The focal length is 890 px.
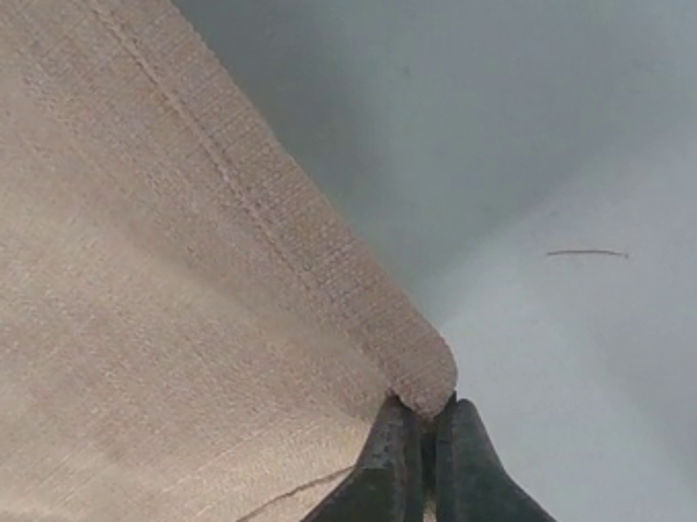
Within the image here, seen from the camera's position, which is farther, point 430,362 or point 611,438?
point 611,438

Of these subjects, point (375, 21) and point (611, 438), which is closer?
point (375, 21)

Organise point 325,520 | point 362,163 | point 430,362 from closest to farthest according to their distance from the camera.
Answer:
point 325,520, point 430,362, point 362,163

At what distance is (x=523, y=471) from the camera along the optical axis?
0.625 ft

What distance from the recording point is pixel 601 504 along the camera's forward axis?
7.47 inches

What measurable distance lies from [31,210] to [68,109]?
0.02 metres

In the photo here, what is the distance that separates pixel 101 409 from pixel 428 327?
0.255 feet

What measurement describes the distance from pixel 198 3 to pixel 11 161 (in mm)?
46

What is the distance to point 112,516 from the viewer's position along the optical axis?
0.658ft

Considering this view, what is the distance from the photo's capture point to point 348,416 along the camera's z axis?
0.568ft

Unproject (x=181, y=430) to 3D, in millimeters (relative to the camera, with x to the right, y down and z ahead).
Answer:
(-34, 35, 186)

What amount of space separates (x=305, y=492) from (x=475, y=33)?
9.9 centimetres

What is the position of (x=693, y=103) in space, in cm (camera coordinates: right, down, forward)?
(6.1, -2.8, 15.3)

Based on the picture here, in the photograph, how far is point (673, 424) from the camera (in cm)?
17.8

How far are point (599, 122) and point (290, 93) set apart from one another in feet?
0.19

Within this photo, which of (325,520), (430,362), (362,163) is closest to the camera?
(325,520)

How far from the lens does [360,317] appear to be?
0.506ft

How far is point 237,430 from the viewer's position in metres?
0.18

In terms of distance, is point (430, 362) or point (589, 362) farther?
point (589, 362)

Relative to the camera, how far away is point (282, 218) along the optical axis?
15.4 centimetres

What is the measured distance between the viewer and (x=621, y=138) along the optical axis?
15.8cm

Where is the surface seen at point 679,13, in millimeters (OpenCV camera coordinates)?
(56, -42, 147)

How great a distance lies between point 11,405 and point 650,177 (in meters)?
0.14
